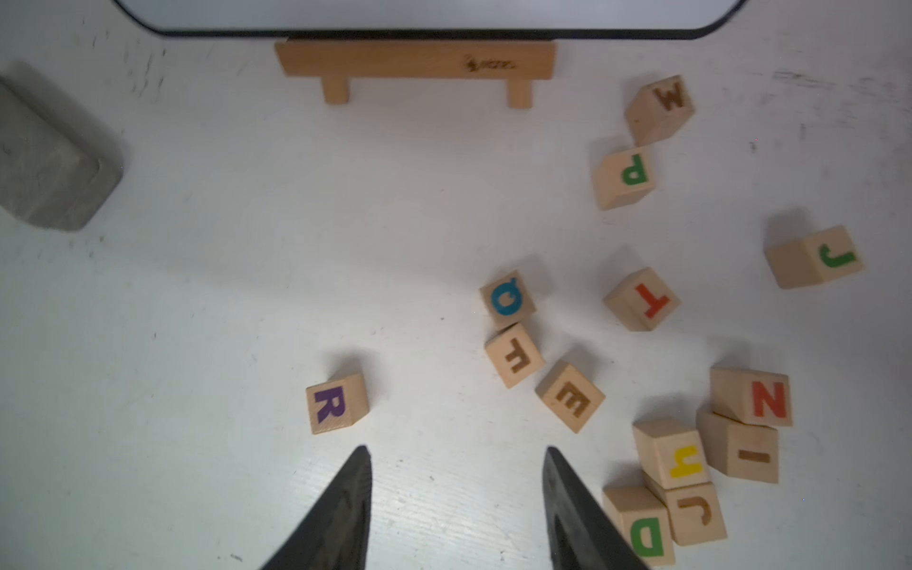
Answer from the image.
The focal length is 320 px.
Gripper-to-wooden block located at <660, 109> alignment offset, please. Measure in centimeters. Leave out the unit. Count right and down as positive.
14.1, -8.9

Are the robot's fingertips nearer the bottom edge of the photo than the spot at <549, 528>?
no

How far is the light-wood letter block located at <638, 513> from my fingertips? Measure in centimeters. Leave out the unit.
16.4

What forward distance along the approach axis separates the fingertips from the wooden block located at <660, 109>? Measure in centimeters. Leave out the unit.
19.2

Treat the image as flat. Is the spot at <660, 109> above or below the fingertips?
above

